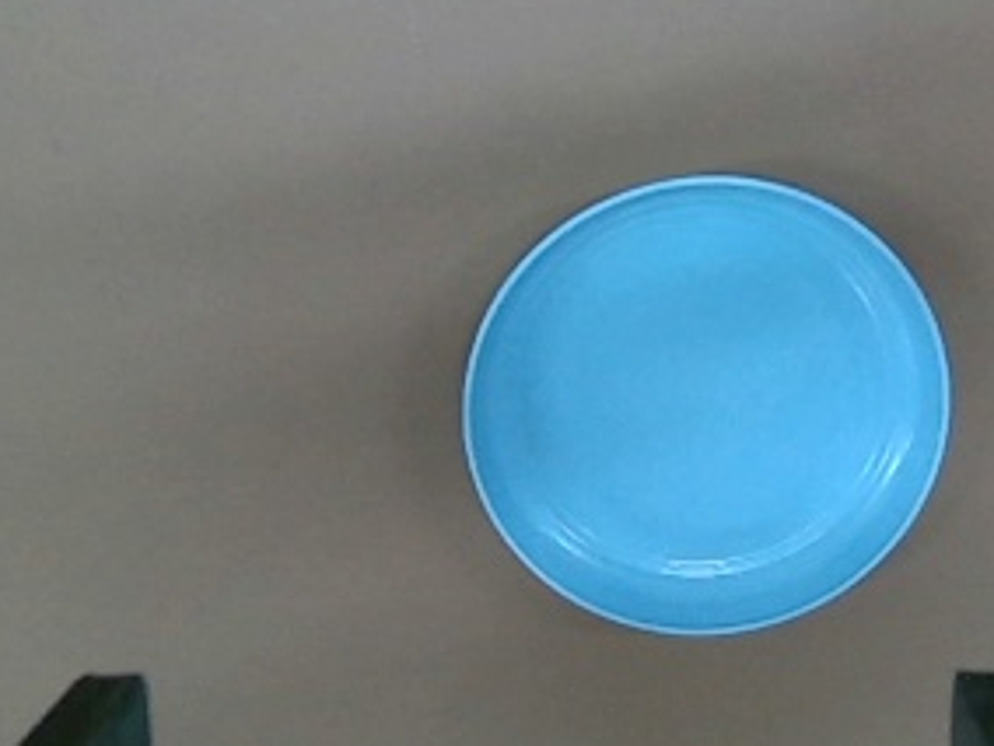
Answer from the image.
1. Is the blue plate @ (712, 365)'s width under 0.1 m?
No
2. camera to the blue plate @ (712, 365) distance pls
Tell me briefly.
From where the picture was taken, the blue plate @ (712, 365) is about 0.565 m away.
